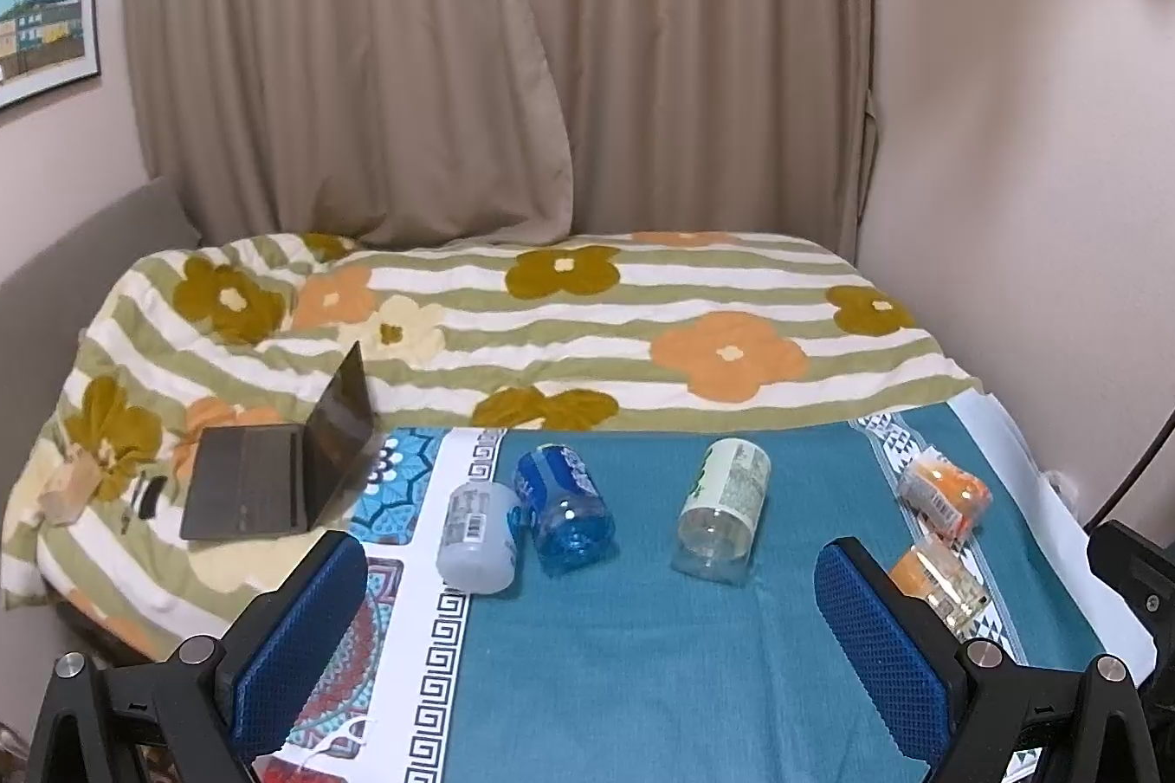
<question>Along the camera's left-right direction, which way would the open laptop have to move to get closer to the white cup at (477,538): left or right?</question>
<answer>Right.</answer>
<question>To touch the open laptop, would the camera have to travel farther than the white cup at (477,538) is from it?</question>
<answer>Yes.</answer>
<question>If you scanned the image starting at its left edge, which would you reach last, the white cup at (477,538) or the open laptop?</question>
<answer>The white cup.</answer>
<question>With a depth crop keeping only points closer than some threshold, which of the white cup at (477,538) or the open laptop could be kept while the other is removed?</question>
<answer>The white cup.</answer>
